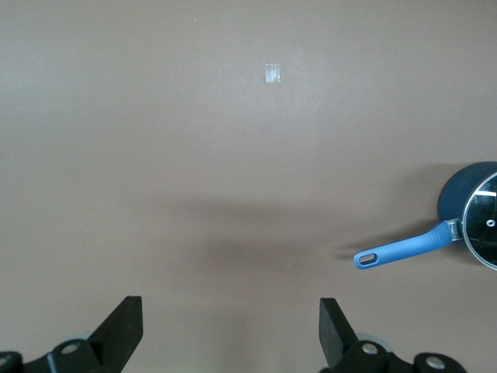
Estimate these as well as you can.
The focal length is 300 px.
How far away from the viewer does the handle at pixel (439, 237) sit, in mm? Number only.
456
How far sideways must you move the gripper to be aligned with the handle at pixel (439, 237), in mm? Number only. Positive means right.
+297
